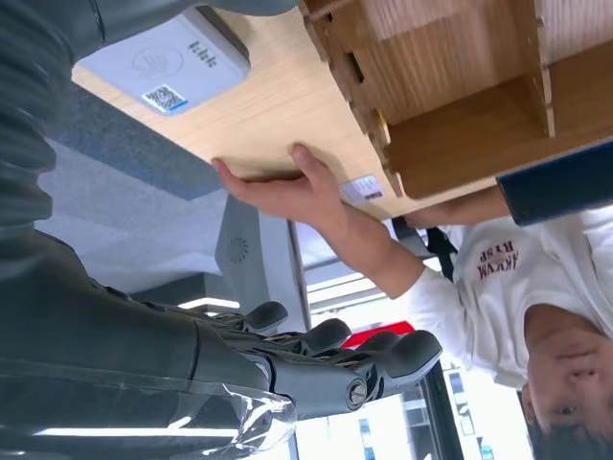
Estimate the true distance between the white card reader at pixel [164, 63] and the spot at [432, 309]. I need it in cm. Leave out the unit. 71.1
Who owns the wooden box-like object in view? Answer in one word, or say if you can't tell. Unknown
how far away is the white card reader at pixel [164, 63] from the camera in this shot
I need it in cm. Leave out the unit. 28.4
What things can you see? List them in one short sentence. I can see a person in a white top, a wooden tray-like object with compartments, a white device with a QR code, a dark flat object and black robotic fingers.
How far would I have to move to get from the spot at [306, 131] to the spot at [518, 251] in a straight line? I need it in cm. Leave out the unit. 58.5
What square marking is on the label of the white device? A QR code
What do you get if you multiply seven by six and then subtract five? Thirty-seven
